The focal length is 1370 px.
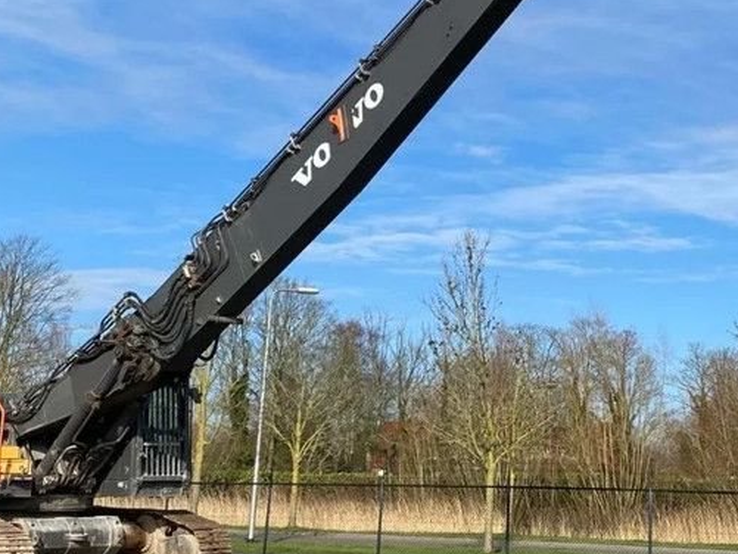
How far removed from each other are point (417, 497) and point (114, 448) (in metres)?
21.3

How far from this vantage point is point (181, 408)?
19.2 m

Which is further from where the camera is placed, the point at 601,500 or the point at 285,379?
the point at 285,379

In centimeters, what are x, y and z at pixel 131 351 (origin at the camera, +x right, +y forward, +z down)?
(-300, 1791, 93)

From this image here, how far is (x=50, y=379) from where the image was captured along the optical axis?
18.8 m

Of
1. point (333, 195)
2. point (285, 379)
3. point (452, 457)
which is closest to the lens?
point (333, 195)

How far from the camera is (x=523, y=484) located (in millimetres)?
38948

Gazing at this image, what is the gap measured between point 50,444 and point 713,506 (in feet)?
64.3

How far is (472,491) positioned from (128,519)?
18959 millimetres

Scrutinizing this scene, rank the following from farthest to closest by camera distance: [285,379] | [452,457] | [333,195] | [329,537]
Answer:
[285,379]
[452,457]
[329,537]
[333,195]

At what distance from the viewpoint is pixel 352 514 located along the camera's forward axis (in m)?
38.9

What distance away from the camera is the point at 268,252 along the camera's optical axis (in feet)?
56.9

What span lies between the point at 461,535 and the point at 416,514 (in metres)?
2.05

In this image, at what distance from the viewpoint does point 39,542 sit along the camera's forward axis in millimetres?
18388

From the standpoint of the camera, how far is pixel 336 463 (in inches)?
2440

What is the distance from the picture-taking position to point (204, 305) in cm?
1778

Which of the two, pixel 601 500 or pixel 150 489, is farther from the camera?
pixel 601 500

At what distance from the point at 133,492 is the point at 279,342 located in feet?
123

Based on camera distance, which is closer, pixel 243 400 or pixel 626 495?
pixel 626 495

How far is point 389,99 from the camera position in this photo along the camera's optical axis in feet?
53.0

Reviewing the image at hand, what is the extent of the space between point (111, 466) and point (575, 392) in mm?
29824

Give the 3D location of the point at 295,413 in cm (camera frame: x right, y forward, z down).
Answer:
(-269, 5183, 504)

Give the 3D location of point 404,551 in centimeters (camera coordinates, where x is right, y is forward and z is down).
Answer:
(81, 3080, 606)
